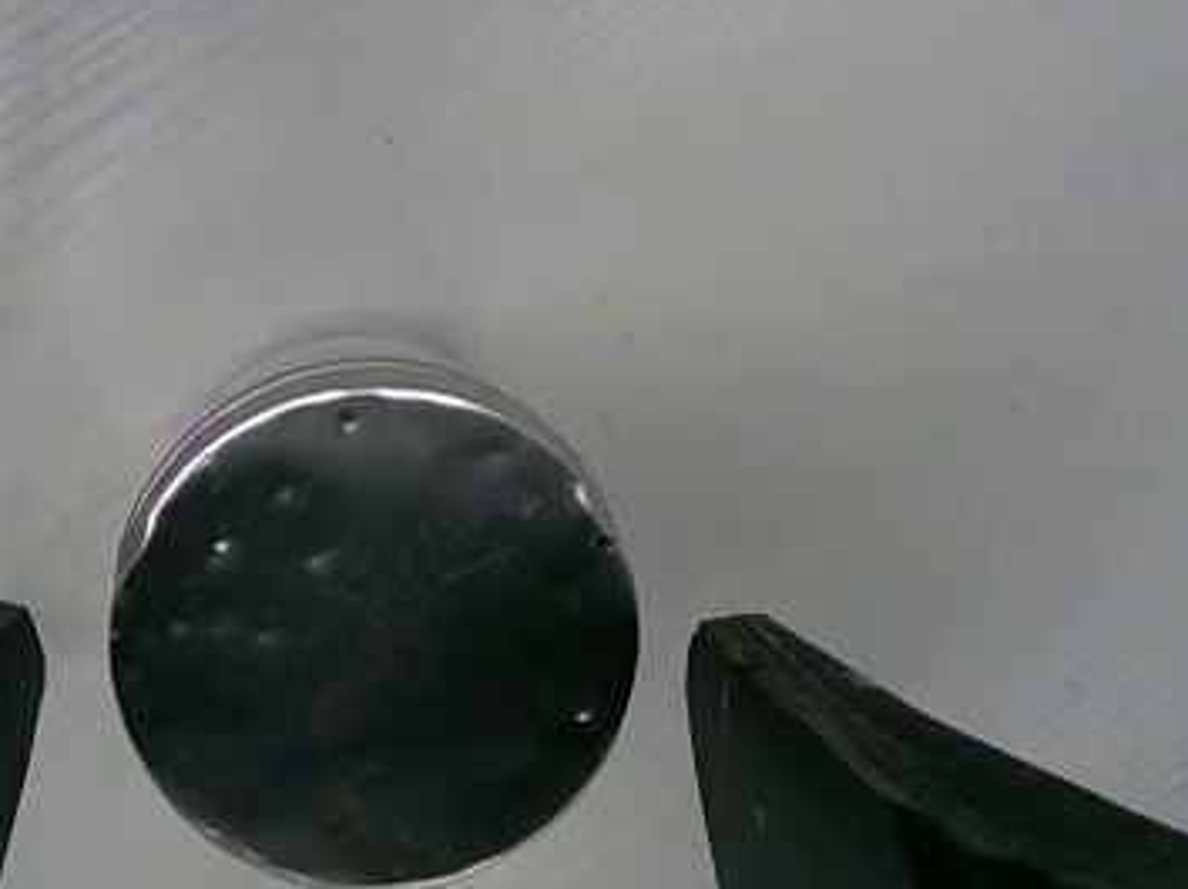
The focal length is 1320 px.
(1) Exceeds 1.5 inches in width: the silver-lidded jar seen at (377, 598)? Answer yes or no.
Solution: Yes
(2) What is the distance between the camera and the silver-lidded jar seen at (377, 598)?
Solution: 13.7 centimetres
